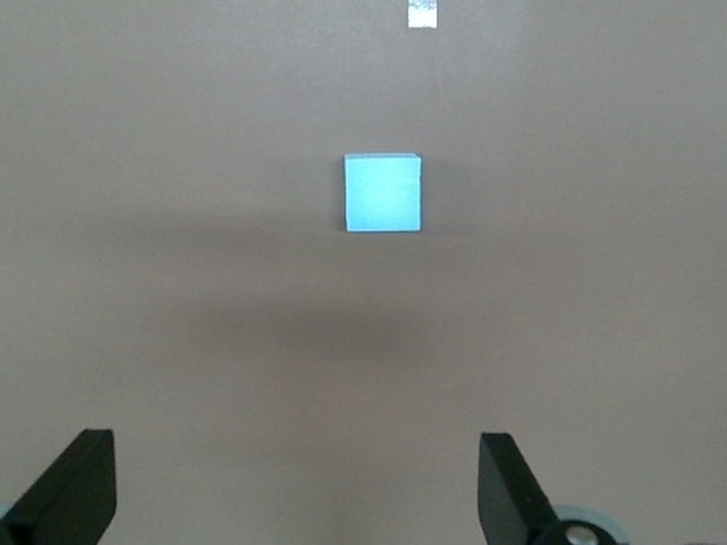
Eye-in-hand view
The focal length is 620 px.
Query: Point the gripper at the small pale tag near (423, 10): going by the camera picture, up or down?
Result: up
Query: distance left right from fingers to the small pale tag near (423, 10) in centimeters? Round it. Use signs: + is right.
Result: +8
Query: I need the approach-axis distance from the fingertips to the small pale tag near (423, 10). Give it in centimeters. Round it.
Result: 39
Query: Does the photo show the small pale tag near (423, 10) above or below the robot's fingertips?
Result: above
